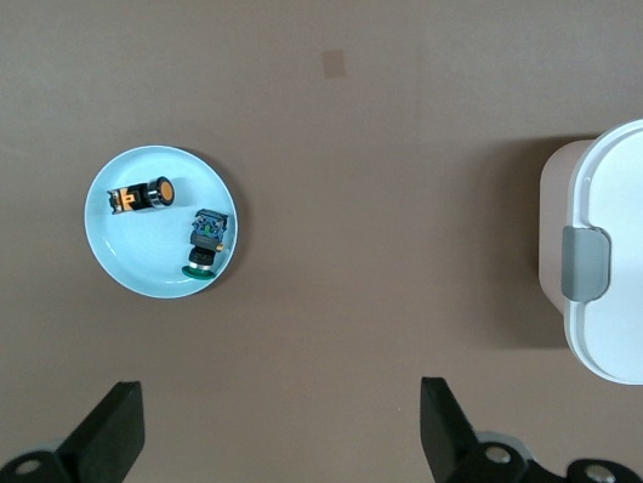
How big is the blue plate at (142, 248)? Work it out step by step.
Actual span ≈ 18.3 cm
Edges: (85, 222), (237, 222)
Apparent span = 237 − 85 = 152 px
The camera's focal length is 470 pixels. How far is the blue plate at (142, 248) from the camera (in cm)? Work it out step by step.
Depth = focal length × actual span / apparent span = 470 × 18.3 / 152 = 56.6 cm
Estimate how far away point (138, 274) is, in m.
0.577
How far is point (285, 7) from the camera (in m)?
0.515
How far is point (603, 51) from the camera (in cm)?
50.2
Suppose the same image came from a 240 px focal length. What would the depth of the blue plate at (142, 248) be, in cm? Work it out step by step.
Depth = focal length × actual span / apparent span = 240 × 18.3 / 152 = 28.9 cm
